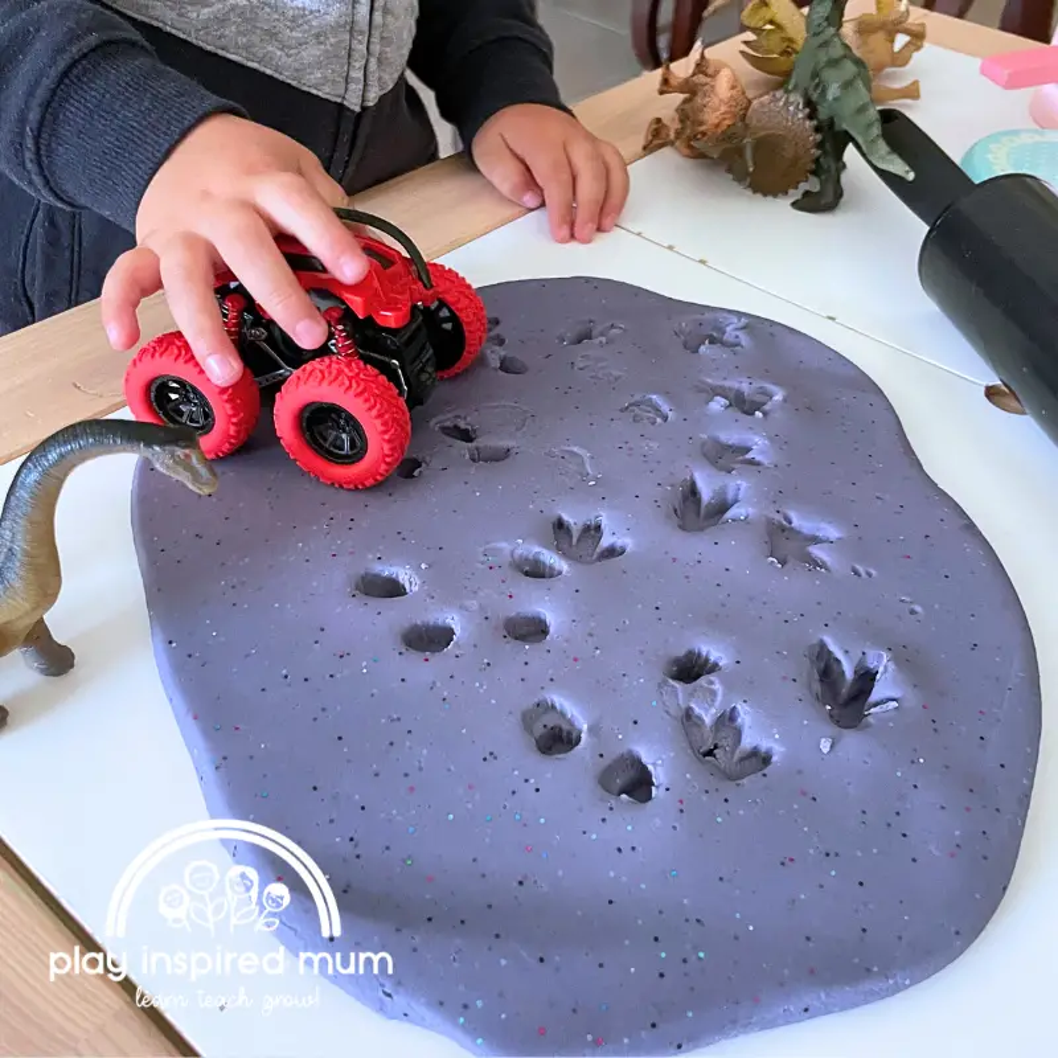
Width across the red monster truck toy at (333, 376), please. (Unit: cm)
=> about 6.7 cm
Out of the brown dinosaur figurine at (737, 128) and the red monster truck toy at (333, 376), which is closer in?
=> the red monster truck toy
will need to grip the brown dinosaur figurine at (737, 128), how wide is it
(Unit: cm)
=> about 2.8 cm
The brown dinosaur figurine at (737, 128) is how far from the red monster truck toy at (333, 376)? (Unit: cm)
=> about 22.2 cm
